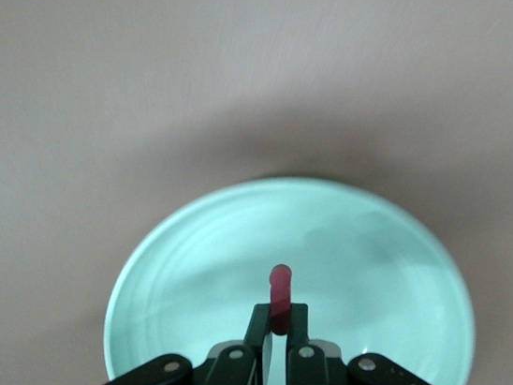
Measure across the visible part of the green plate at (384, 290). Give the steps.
Actual size ≈ 17.8 cm
Edges: (120, 273), (467, 293)
Apparent size = √((467 - 120)² + (293 - 273)²) = 348 px
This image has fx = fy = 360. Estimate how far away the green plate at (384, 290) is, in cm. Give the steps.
Distance from the camera = focal length · actual size / apparent size = 360 · 17.8 / 348 = 18.4 cm
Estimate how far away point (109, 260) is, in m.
0.205
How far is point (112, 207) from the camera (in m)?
0.198
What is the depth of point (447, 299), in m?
0.195
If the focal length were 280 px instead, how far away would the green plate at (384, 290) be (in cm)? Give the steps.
Distance from the camera = focal length · actual size / apparent size = 280 · 17.8 / 348 = 14.3 cm
